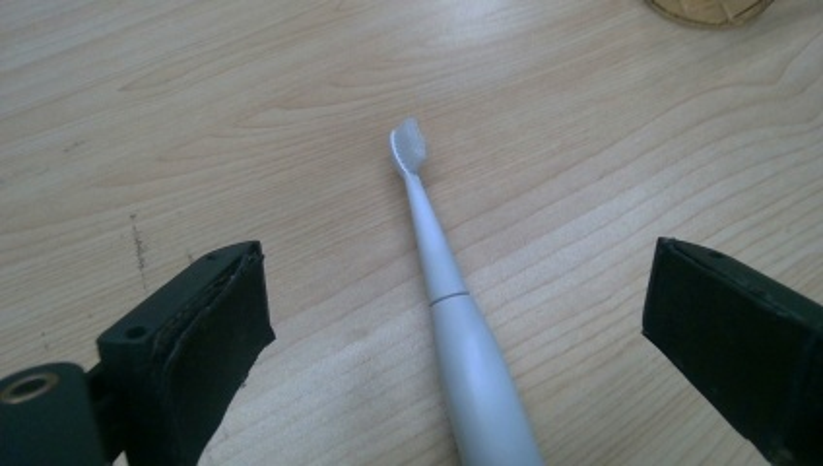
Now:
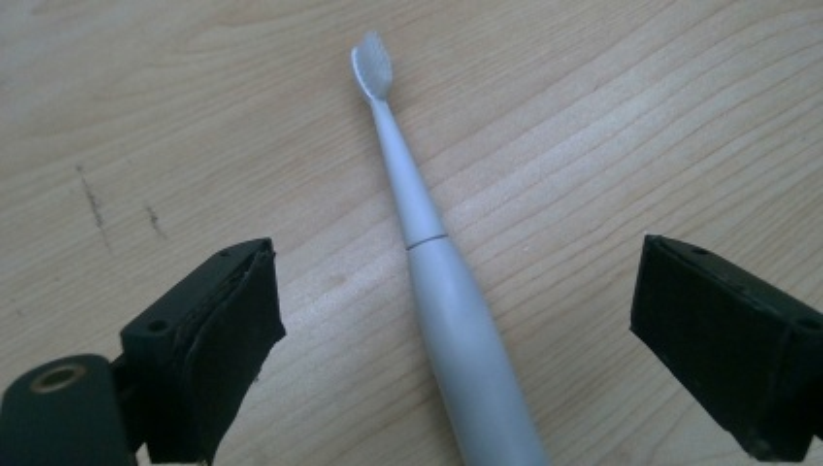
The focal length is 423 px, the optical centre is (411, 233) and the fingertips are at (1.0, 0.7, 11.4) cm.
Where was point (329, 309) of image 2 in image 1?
[350, 361]
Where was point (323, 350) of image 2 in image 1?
[339, 403]
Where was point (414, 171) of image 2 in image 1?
[441, 235]
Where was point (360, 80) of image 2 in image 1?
[396, 156]
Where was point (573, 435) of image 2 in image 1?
out of view
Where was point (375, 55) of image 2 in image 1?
[412, 136]
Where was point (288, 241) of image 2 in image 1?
[316, 294]
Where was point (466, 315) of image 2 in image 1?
[484, 364]
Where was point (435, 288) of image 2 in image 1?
[457, 339]
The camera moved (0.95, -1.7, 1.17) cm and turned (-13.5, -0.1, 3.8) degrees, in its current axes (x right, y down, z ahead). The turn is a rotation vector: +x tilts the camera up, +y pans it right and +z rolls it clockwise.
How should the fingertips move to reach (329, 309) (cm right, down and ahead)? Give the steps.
In image 1: (350, 361)
Lens distortion: small
Corrected for the turn = (350, 361) rotated by (13.5, 0.1, -3.8) degrees = (358, 261)
Shift in y = 261 - 309 = -48 px
Pixels from centre = 261 - 233 = 28 px
Depth = (focal length * move down - pixels from centre * move ahead) / shift = (423 * (-1.7) - 28 * 1.17) / (-48) = (-719.1 - 32.76) / (-48) = -751.86 / (-48) = 15.7 cm
Right of the camera = (x - centre x) * depth / focal length = (329 - 411) * 15.7 / 423 = -3.0 cm
Down from the camera = (y - centre y) * depth / focal length = (309 - 233) * 15.7 / 423 = 2.8 cm
From the fingertips = (right, down, depth) - fingertips = (-3.0, 2.8, 15.7) - (1.0, 0.7, 11.4) = (-4.0, 2.1, 4.3) cm
Would the fingertips close on that exact spot? no
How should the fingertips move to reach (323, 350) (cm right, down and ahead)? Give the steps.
In image 1: (339, 403)
Lens distortion: small
Corrected for the turn = (339, 403) rotated by (13.5, 0.1, -3.8) degrees = (352, 299)
Shift in y = 299 - 350 = -51 px
Pixels from centre = 299 - 233 = 66 px
Depth = (focal length * move down - pixels from centre * move ahead) / shift = (423 * (-1.7) - 66 * 1.17) / (-51) = (-719.1 - 77.22) / (-51) = -796.32 / (-51) = 15.6 cm
Right of the camera = (x - centre x) * depth / focal length = (323 - 411) * 15.6 / 423 = -3.2 cm
Down from the camera = (y - centre y) * depth / focal length = (350 - 233) * 15.6 / 423 = 4.3 cm
From the fingertips = (right, down, depth) - fingertips = (-3.2, 4.3, 15.6) - (1.0, 0.7, 11.4) = (-4.2, 3.6, 4.2) cm
Would the fingertips close on that exact spot? no
